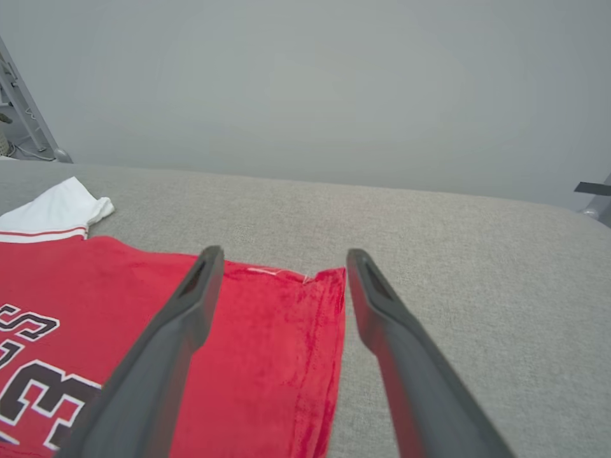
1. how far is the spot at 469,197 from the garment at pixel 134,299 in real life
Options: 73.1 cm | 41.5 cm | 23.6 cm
41.5 cm
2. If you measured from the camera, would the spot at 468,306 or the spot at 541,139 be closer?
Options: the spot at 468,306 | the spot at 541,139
the spot at 468,306
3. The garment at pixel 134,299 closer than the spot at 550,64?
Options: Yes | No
Yes
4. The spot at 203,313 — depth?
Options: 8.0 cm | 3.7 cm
8.0 cm
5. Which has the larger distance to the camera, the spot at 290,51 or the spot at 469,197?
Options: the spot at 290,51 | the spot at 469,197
the spot at 290,51
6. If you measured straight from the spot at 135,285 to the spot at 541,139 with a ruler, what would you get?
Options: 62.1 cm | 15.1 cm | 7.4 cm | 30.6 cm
62.1 cm
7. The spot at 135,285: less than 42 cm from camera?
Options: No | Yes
Yes
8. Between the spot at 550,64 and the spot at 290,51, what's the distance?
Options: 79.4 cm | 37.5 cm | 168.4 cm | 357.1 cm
37.5 cm
